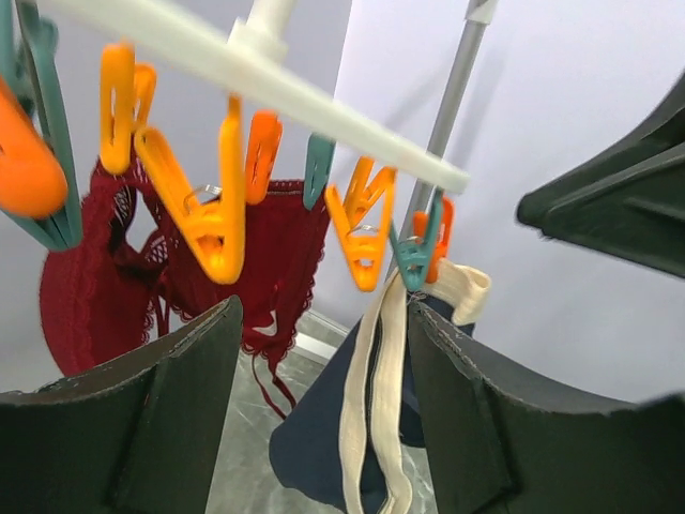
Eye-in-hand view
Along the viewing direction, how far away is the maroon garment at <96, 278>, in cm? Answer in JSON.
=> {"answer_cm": 24.7}
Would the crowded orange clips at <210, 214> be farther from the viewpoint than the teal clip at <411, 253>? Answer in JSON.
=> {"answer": false}
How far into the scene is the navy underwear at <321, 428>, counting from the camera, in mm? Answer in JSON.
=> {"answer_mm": 343}
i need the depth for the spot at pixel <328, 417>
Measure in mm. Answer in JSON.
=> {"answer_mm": 337}
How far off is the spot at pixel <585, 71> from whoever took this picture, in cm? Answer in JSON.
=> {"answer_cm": 50.1}
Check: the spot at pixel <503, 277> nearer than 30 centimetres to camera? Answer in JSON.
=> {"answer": false}
